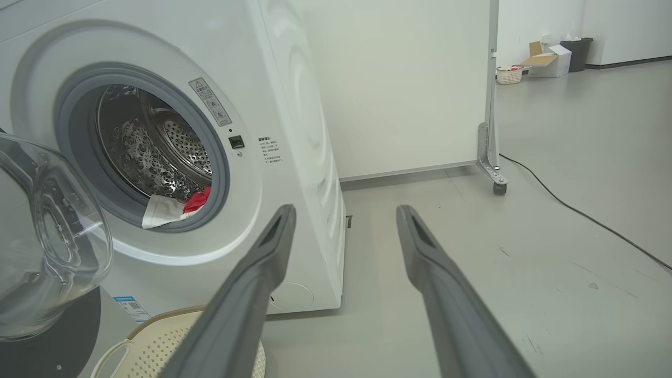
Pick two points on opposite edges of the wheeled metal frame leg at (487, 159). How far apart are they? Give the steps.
Real span ≈ 25.8 cm
Endpoints: (478, 130), (499, 194)
Span in pixels = √((499 − 478)² + (194 − 130)²) = 67 px
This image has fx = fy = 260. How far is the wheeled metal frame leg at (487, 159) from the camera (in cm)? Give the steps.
Distance = focal length × real span ÷ span in pixels = 260 × 25.8 ÷ 67 = 100.1 cm
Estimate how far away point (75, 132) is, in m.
0.426
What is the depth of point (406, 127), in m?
0.971
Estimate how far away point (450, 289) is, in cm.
7.5
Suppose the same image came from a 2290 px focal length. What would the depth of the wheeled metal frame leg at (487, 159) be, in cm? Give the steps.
Distance = focal length × real span ÷ span in pixels = 2290 × 25.8 ÷ 67 = 881.8 cm
